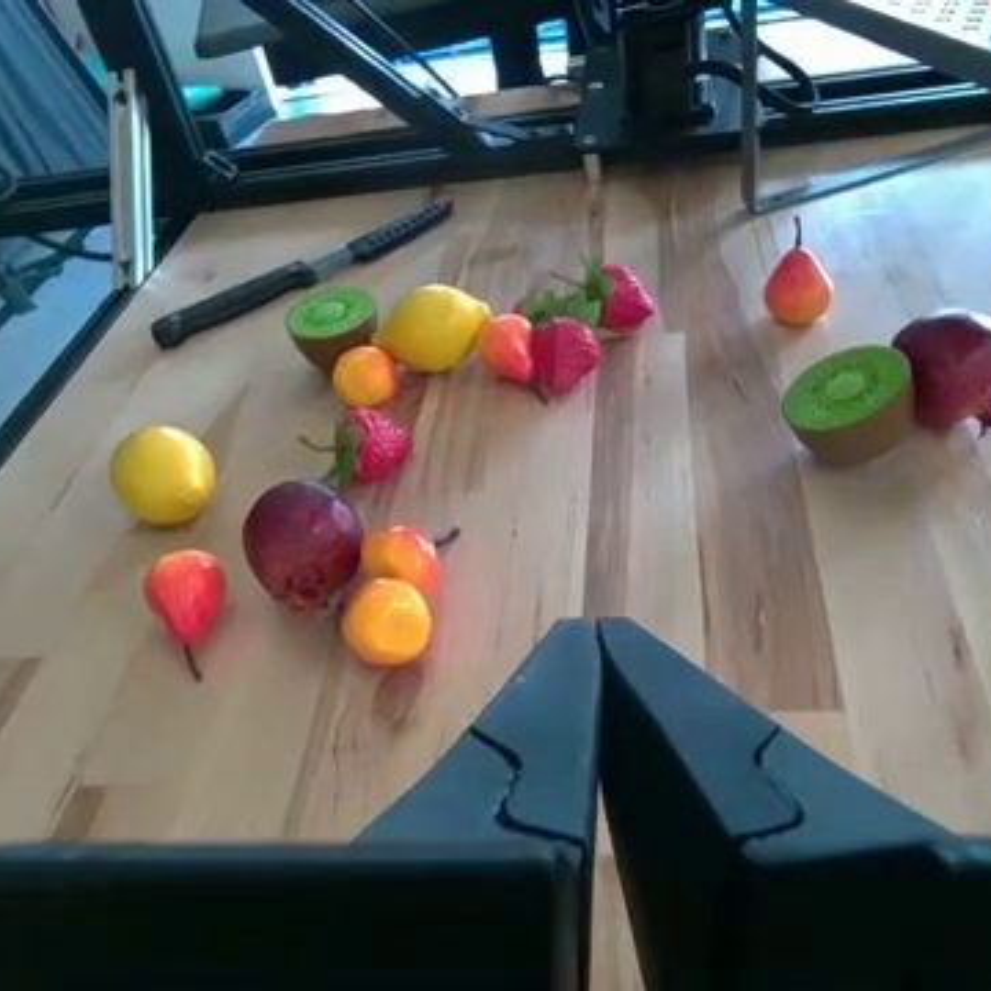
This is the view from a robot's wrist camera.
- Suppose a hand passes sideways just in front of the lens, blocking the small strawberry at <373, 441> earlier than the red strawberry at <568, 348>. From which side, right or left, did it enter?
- Left.
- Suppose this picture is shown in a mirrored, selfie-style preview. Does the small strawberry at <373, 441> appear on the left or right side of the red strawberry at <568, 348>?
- Right.
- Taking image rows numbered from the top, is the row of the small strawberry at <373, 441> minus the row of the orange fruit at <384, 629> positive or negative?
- Negative.
